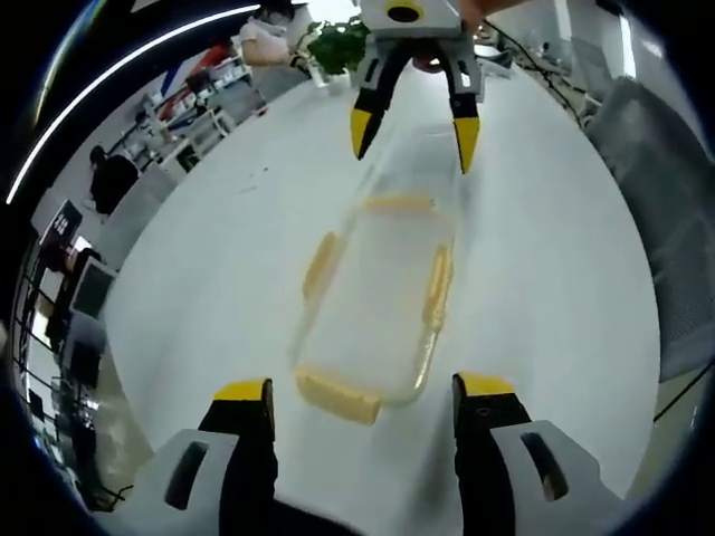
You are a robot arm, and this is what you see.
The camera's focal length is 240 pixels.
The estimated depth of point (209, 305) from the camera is 24 centimeters.
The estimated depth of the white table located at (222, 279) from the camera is 26 centimeters.
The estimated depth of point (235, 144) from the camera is 62 centimeters.
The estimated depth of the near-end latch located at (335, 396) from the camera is 15 centimeters.
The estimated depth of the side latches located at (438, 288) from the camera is 15 centimeters.
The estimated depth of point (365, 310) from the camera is 18 centimeters.
